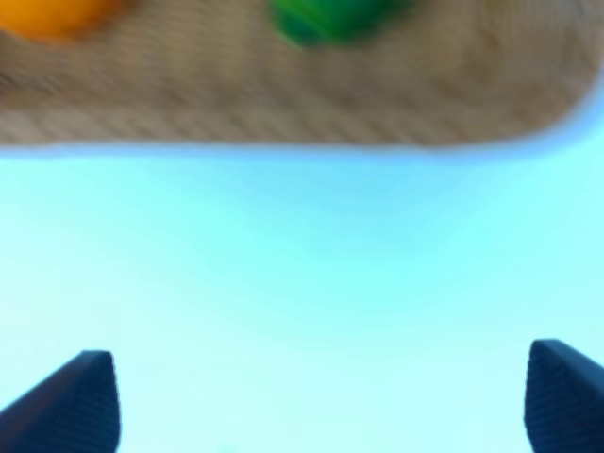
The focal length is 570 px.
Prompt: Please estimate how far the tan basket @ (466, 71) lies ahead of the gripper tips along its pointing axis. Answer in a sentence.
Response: The tan basket @ (466, 71) lies ahead of the gripper tips, along the gripper axis, by 173 millimetres.

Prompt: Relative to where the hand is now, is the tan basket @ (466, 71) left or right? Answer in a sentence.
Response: The tan basket @ (466, 71) lies to the gripper's right.

